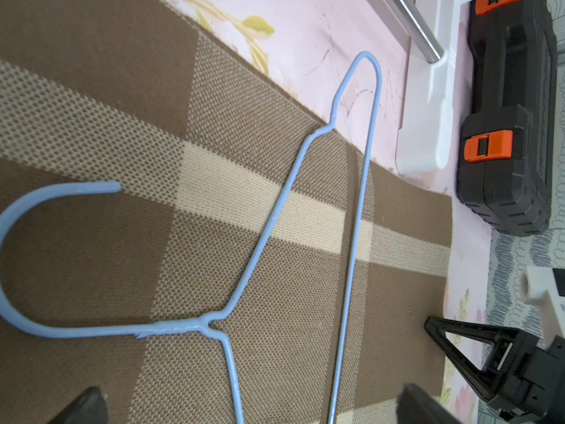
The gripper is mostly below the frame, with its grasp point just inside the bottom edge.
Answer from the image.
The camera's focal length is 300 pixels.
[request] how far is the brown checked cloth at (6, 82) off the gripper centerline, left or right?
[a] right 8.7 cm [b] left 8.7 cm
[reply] [b]
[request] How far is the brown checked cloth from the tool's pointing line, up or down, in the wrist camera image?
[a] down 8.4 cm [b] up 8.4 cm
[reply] [b]
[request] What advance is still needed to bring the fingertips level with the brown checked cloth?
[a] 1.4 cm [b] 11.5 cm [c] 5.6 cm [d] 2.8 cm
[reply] [c]
